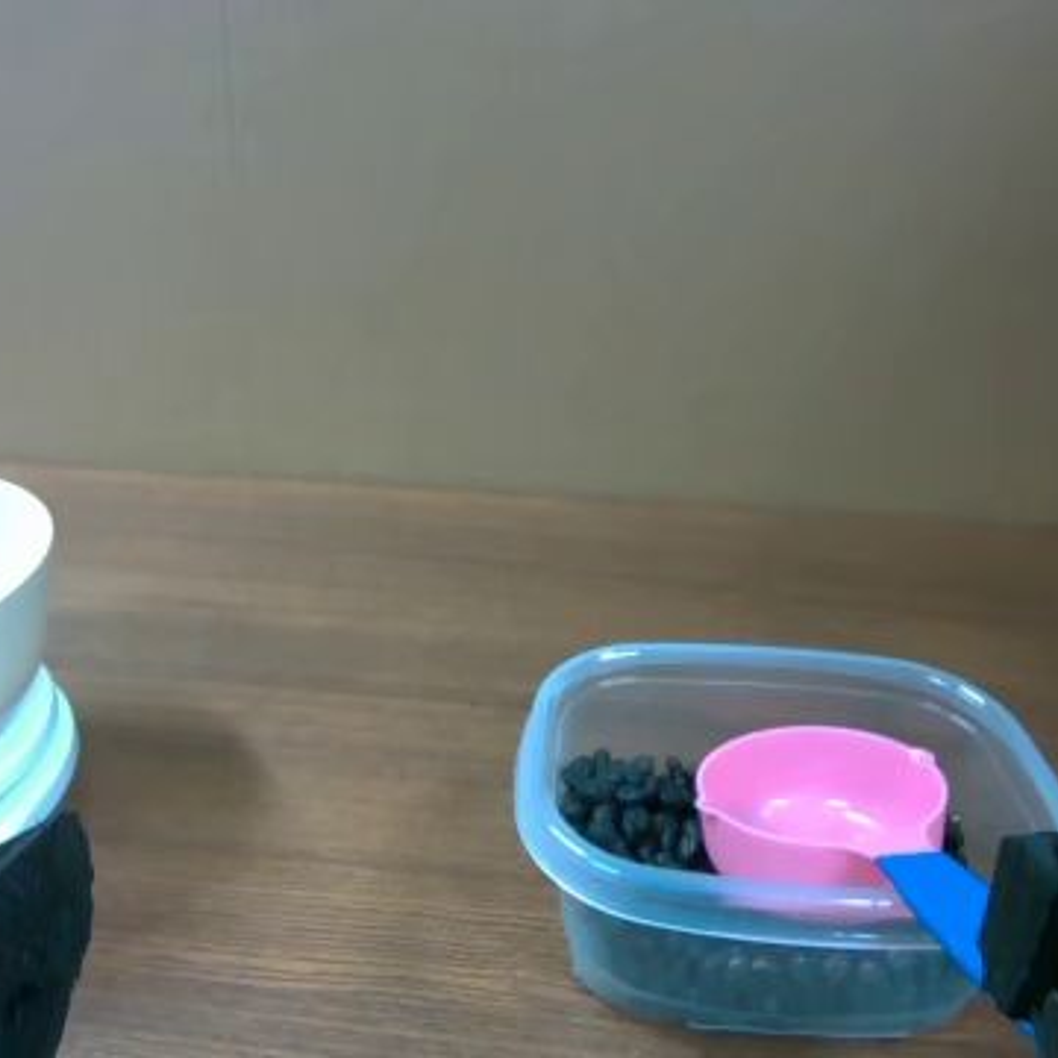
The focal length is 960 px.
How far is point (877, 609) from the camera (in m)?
0.52
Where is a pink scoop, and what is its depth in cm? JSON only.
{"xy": [821, 797], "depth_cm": 31.0}
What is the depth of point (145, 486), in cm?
61.9
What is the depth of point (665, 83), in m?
0.54
